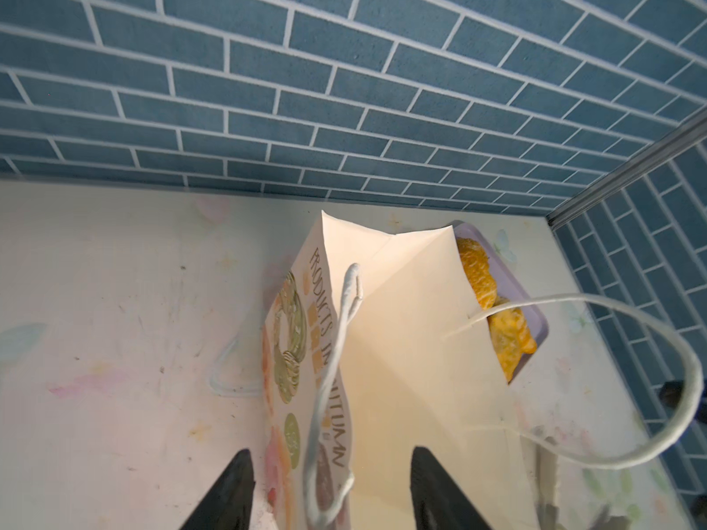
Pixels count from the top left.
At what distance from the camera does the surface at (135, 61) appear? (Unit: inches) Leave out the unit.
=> 13.4
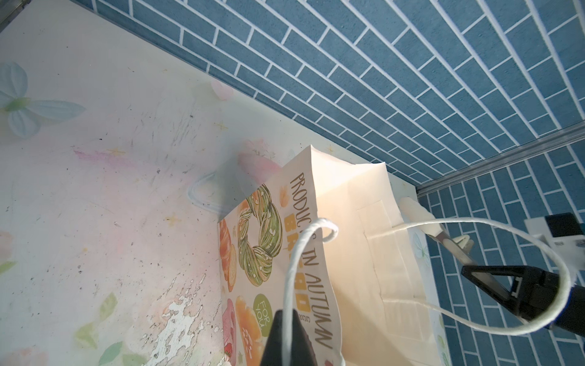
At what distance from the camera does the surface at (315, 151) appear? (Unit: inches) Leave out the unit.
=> 6.1
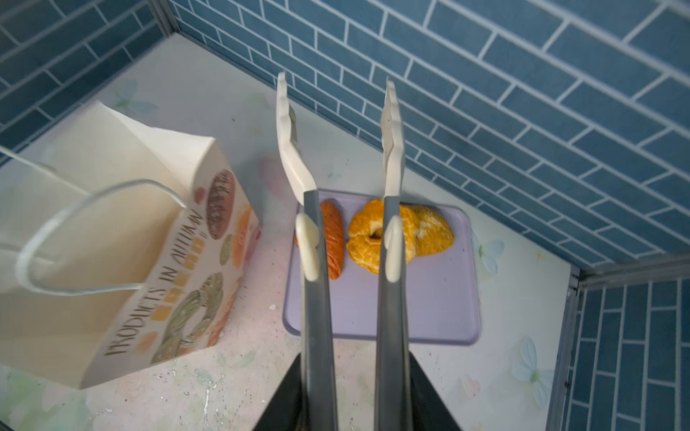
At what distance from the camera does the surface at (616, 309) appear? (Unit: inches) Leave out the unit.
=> 20.4
